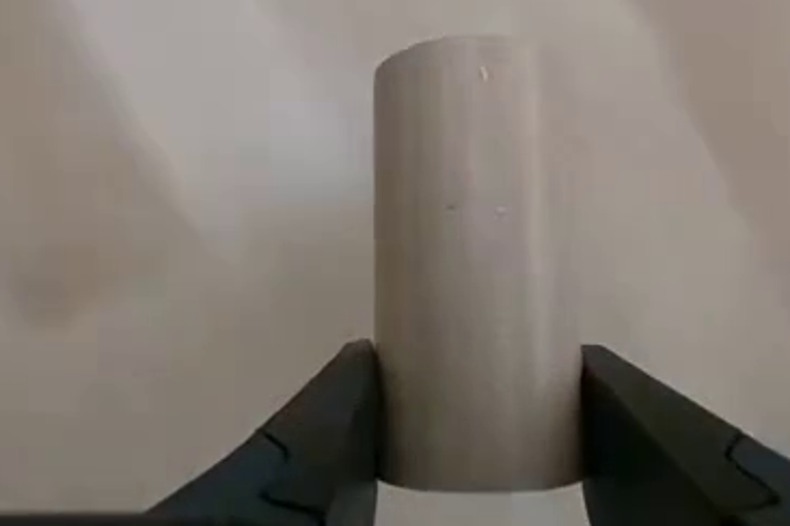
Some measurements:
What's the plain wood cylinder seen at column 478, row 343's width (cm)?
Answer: 2.6 cm
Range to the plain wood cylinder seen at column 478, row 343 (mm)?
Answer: 93 mm
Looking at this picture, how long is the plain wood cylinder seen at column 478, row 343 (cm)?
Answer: 6.3 cm
